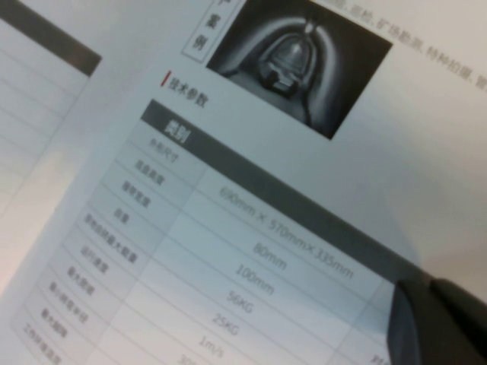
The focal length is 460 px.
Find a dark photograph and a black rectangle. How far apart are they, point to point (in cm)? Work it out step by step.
Dark photograph: at (294, 53), depth ≈ 13.2 cm
Black rectangle: at (271, 190), depth ≈ 12.9 cm
Offset in the image plane ≈ 4.0 cm
Depth offset = 13.2 − 12.9 = 0.3 cm
Straight-line distance = √(offset in the image plane² + depth offset²) = √(4.0² + 0.3²) = 4.0 cm
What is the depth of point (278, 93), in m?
0.131
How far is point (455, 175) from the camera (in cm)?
12.3
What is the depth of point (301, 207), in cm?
12.8
